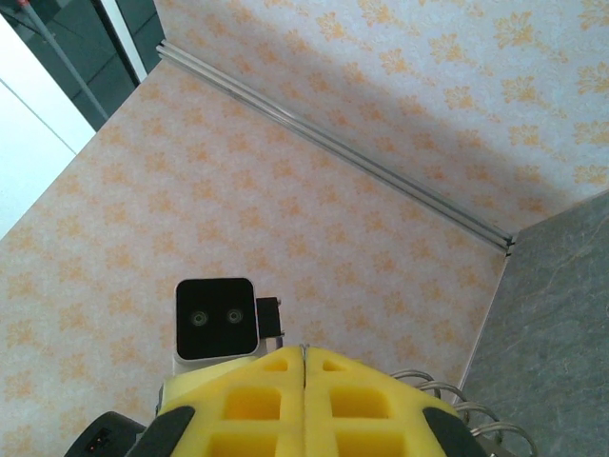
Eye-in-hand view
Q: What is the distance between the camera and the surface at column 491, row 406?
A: 579 mm
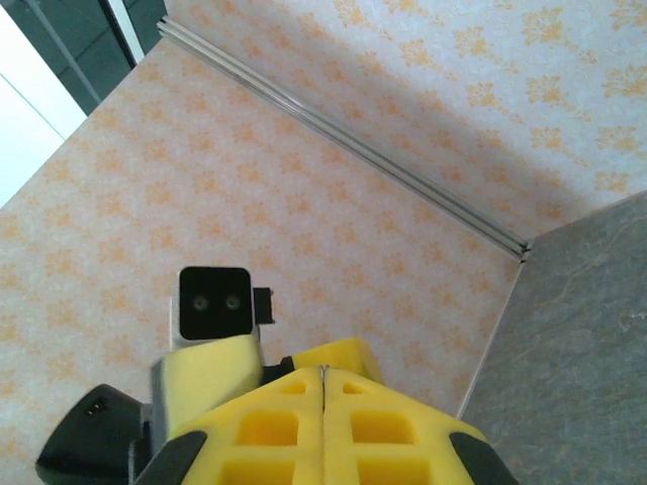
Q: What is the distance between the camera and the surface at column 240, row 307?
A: 225 mm
